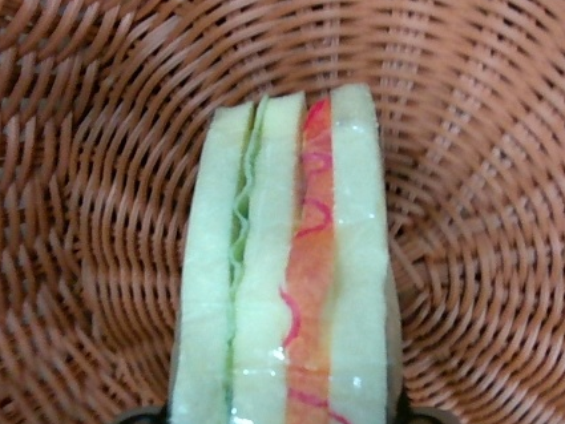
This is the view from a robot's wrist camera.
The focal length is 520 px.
For the spot at pixel (194, 324) and the spot at pixel (117, 148), whose distance to the camera is larger?
=> spot at pixel (117, 148)
what is distance of the spot at pixel (39, 314) to the camera
(in millimeters) No need to be exact. Just the number.
=> 197
Where along the depth axis is the spot at pixel (130, 168), counting from the camera, in millimeters? No need to be exact. Just the number.
=> 181
